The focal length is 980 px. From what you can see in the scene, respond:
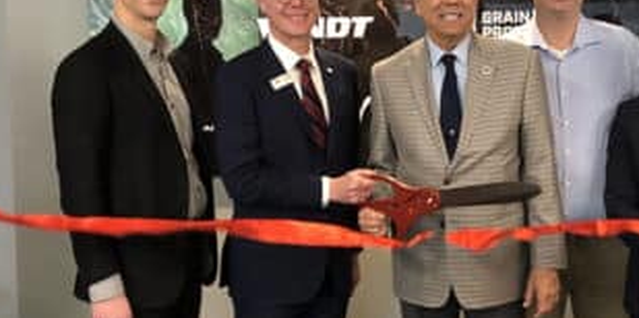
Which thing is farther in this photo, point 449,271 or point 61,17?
point 61,17

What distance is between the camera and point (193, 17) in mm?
4094

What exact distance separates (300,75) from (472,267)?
2.35 feet

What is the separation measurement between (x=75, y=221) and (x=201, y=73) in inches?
64.4

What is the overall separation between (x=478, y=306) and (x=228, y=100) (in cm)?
89

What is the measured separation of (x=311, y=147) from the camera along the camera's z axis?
2.72m

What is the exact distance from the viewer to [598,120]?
3.07m

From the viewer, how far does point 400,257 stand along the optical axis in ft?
9.15

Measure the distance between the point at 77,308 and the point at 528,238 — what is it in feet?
7.41

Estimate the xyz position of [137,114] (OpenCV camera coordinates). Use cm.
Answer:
(-49, -12, 270)

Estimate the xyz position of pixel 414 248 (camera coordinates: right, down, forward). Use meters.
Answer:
(0.27, 0.25, 2.75)

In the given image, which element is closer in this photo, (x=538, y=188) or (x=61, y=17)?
(x=538, y=188)

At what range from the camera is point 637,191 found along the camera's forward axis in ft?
8.94

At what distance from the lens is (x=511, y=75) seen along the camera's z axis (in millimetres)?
2701

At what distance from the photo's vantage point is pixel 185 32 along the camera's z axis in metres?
4.09

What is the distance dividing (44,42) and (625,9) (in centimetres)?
245

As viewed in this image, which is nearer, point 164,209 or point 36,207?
point 164,209

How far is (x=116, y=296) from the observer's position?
8.77 feet

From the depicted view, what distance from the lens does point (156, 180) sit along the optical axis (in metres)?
2.72

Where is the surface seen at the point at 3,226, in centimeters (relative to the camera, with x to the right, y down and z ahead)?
(-153, 33, 483)

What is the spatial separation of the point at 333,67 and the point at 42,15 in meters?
1.75
